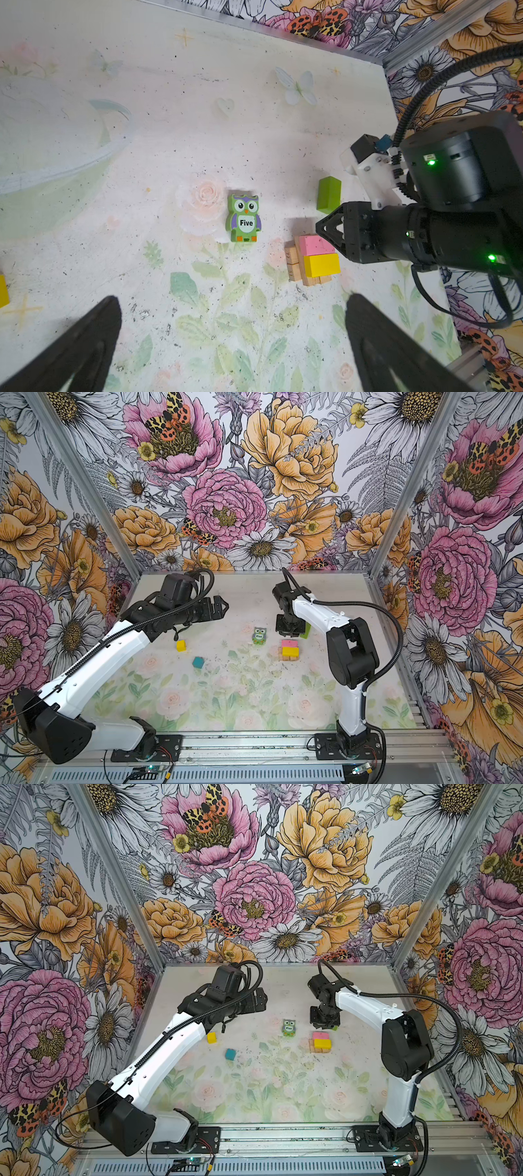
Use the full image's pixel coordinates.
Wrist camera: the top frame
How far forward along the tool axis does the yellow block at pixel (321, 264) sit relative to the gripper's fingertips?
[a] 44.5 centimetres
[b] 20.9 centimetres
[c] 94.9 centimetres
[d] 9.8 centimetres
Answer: b
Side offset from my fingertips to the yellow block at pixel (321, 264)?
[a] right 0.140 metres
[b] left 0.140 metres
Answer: a
